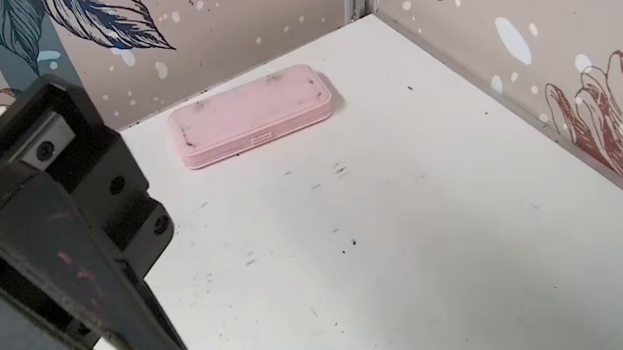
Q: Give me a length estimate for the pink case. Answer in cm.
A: About 20.3cm.
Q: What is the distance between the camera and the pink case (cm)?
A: It's about 63.0cm away.
